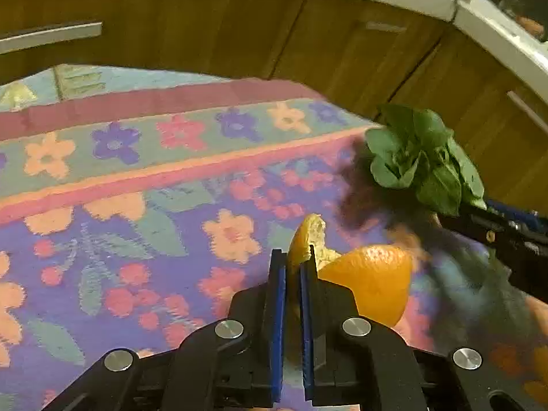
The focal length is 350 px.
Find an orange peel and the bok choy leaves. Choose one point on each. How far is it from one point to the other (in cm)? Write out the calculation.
Orange peel: pixel (373, 280), depth ≈ 11.3 cm
Bok choy leaves: pixel (422, 159), depth ≈ 18.8 cm
Offset in the image plane ≈ 6.2 cm
Depth offset = 18.8 − 11.3 = 7.5 cm
Total distance = √(offset in the image plane² + depth offset²) = √(6.2² + 7.5²) = 9.7 cm
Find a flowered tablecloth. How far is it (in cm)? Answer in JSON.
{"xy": [36, 251], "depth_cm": 11.5}
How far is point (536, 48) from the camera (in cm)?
95.5
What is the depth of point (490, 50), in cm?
61.0
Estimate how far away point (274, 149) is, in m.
0.214
